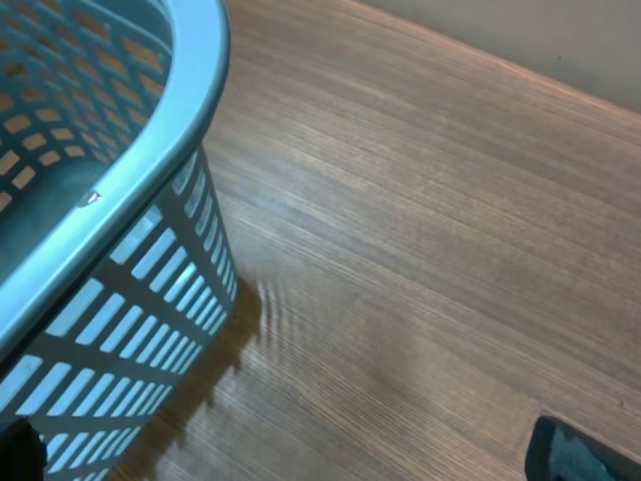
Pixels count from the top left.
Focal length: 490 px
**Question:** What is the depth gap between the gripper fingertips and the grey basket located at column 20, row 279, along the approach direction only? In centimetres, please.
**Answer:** 6 centimetres or so.

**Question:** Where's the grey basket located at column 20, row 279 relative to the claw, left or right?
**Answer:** For the grey basket located at column 20, row 279, it's left.

